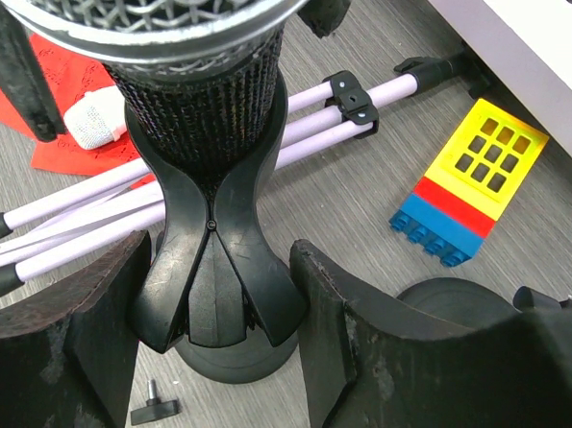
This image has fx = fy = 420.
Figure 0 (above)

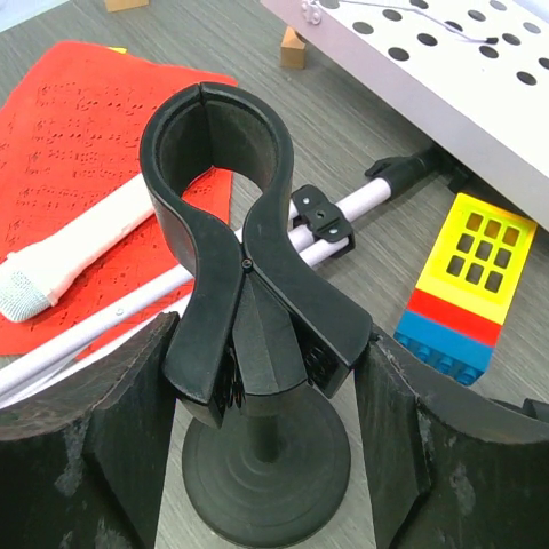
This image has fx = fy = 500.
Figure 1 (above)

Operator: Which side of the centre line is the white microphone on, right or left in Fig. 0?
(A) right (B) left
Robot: (B)
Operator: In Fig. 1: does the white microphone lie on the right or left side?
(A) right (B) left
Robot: (B)
